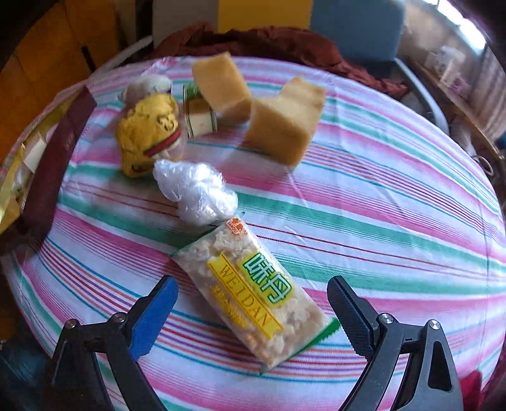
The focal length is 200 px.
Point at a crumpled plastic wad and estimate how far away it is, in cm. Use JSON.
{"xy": [196, 193], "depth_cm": 12.0}
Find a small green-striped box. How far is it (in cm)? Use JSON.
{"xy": [200, 115], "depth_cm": 15.7}
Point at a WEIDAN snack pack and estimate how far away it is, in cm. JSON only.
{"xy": [253, 290], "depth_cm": 10.8}
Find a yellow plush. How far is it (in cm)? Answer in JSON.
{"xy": [148, 133], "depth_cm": 11.8}
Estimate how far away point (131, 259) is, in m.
0.131
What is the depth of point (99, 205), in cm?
14.9
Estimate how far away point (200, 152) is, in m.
0.173
